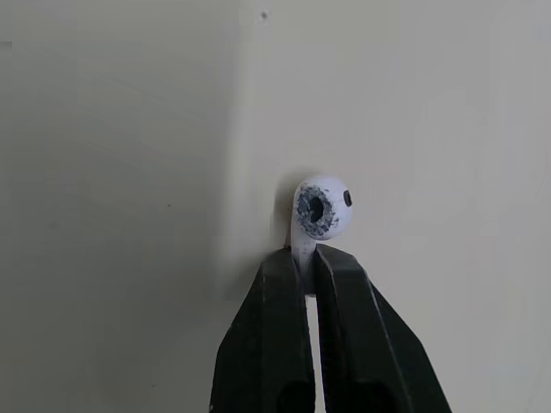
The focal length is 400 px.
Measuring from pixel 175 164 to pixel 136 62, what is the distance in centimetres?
2.1

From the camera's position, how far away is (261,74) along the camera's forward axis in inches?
3.47

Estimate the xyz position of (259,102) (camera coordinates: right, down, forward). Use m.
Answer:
(-0.004, -0.023, 0.089)

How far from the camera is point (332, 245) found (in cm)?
10.5

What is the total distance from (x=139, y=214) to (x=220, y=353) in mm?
34

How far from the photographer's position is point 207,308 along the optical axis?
94 mm

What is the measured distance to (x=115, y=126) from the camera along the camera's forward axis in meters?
0.076

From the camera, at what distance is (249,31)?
85mm

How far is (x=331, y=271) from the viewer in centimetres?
7.8

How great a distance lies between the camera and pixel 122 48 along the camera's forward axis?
0.074 metres

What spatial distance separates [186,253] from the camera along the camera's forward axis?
8.9cm

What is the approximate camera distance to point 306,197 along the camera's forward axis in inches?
3.64

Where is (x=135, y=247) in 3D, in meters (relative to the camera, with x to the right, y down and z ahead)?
(-0.029, 0.009, 0.083)

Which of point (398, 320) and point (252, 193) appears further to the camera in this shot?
point (252, 193)

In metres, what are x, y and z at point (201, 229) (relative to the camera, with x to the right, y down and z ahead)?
(-0.017, 0.005, 0.089)

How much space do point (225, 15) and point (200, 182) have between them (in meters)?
0.035
